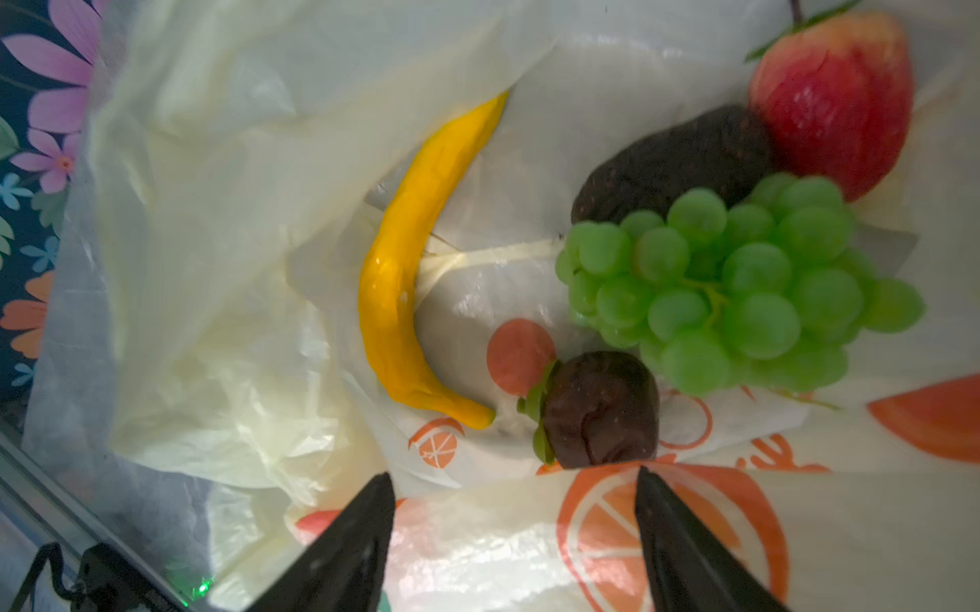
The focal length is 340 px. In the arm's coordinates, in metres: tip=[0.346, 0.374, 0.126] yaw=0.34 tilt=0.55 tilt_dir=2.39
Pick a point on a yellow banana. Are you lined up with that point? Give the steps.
Yellow banana: at (386, 296)
Going straight down, the gripper lands at: (547, 412)
Gap right in the picture ~ -0.093 m
Gap up in the picture ~ 0.052 m
Picture right, in the arm's axes = (cos(yaw), sin(yaw)) = (cos(0.34), sin(0.34)) = (0.943, 0.333)
Picture up, in the arm's axes = (-sin(yaw), cos(yaw)) = (-0.333, 0.943)
Move = gap right * picture right + gap up * picture up = -0.093 * (0.943, 0.333) + 0.052 * (-0.333, 0.943) = (-0.105, 0.018) m
Goal = tip + move = (0.346, 0.374) + (-0.105, 0.018) = (0.241, 0.392) m
Distance to move = sqrt((-0.105)**2 + 0.018**2) = 0.107 m
Lined up (within 0.02 m)? 0.107 >= 0.02, so no
